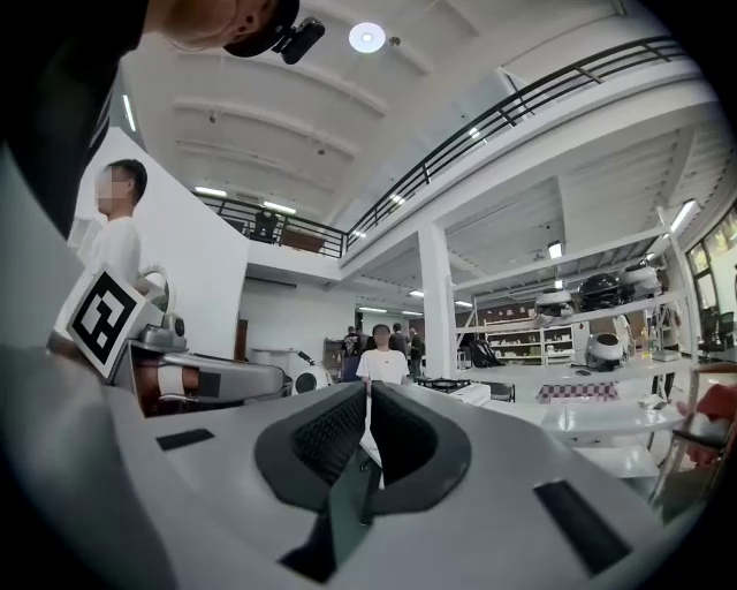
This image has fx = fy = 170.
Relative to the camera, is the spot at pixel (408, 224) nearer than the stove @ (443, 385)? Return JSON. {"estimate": false}
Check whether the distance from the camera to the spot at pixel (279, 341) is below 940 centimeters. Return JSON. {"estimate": true}
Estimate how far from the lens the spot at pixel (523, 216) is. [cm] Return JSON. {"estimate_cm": 176.8}
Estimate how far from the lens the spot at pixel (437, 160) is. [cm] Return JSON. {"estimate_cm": 198.8}
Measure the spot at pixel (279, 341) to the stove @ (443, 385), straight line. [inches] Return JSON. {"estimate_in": 163.8}
